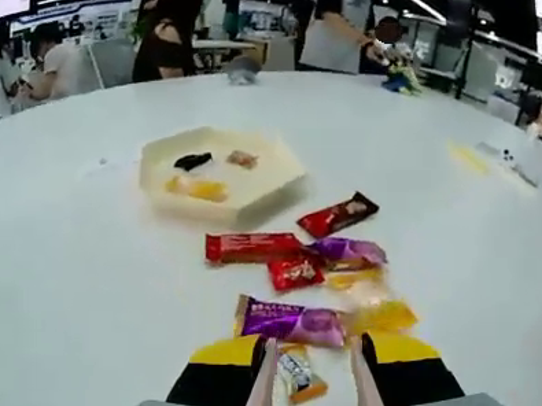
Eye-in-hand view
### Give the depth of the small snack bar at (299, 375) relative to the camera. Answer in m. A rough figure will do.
0.16 m

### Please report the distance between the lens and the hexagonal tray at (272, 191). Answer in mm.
295 mm

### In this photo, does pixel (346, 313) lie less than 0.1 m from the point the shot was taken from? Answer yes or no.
no

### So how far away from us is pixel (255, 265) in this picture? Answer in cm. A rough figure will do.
25 cm

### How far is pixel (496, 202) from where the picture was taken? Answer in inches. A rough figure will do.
15 in

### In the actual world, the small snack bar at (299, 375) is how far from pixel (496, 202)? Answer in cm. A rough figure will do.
45 cm

